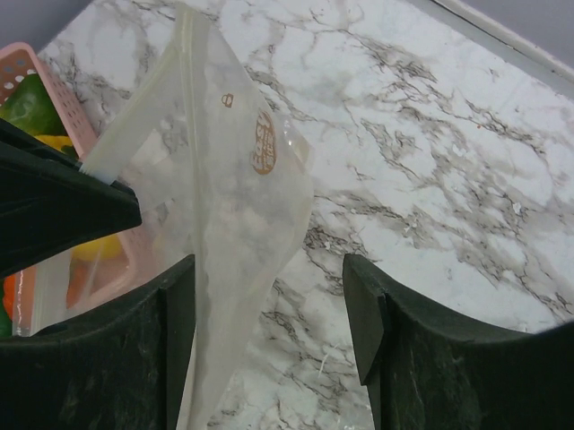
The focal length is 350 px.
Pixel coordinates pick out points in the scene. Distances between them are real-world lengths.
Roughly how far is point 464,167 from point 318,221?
171 millimetres

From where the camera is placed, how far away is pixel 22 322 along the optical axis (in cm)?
31.9

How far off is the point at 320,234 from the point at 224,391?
0.189m

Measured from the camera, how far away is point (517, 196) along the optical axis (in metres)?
0.376

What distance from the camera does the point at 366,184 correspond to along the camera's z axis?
15.46 inches

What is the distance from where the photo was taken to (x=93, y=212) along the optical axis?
145mm

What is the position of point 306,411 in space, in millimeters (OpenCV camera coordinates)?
(17, 193, 347)

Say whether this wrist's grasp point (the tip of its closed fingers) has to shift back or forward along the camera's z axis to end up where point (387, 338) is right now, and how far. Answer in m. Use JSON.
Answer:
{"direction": "back", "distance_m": 0.060}

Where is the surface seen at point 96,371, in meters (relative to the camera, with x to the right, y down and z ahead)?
(-0.036, 0.029, 0.065)

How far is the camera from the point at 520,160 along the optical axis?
1.262 ft

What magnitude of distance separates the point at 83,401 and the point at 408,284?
1.132 feet

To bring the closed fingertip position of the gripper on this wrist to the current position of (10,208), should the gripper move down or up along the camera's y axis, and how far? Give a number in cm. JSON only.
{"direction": "up", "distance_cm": 2.1}

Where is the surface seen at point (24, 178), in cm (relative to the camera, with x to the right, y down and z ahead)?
(-9.3, -1.3, 12.3)

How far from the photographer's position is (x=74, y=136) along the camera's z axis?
0.342 meters

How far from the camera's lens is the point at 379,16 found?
1.440ft

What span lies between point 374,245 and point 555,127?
0.245m

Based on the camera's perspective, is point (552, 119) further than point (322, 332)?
Yes

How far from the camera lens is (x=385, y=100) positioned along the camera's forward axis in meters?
0.413

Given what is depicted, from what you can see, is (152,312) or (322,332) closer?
(152,312)

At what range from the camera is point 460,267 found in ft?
1.198

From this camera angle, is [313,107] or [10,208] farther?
[313,107]

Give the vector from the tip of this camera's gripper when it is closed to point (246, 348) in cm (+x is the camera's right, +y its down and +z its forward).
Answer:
(-3.7, 11.8, 21.5)

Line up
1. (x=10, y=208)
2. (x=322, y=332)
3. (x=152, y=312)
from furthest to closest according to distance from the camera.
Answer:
(x=322, y=332) > (x=10, y=208) > (x=152, y=312)

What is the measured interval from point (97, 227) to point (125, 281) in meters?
0.174

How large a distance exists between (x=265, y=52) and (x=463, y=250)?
12.95 inches

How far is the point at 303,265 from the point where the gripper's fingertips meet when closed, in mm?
233

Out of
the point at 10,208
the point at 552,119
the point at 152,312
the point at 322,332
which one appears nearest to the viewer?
the point at 152,312
